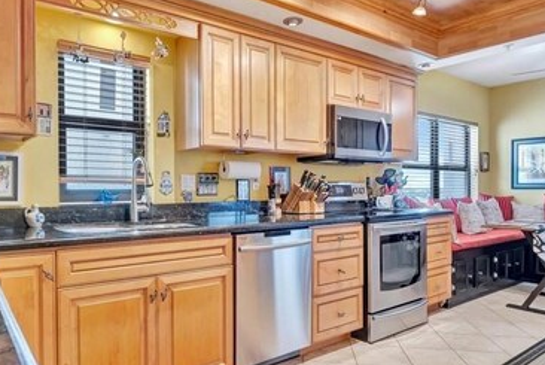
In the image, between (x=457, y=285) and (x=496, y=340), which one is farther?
(x=457, y=285)

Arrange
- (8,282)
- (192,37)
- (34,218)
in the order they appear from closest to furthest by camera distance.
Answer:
(8,282) < (34,218) < (192,37)

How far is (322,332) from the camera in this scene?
9.26 feet

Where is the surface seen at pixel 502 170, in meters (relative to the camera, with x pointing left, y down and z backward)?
(-3.17, -0.18, -6.29)

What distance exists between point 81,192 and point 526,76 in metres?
5.74

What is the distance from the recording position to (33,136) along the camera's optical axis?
6.58 ft

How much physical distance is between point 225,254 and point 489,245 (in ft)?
10.9

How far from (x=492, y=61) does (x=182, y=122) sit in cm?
386

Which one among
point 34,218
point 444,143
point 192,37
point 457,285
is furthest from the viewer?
point 444,143

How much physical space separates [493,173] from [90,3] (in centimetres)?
598

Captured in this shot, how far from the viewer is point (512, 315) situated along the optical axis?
12.8ft

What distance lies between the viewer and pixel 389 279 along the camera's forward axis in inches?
128

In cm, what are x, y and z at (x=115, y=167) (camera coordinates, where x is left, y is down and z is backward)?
(104, -10, -259)

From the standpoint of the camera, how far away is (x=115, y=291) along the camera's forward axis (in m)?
1.88

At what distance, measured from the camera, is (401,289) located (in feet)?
10.9

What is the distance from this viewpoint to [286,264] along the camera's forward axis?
2.57 metres

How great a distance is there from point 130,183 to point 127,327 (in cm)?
101

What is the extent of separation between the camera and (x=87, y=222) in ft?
7.74

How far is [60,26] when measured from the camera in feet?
7.49

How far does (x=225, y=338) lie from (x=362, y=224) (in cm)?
132

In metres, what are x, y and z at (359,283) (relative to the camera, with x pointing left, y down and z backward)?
(-0.60, 0.72, -3.08)

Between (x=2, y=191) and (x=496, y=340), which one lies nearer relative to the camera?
(x=2, y=191)

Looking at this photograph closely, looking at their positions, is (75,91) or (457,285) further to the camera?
(457,285)
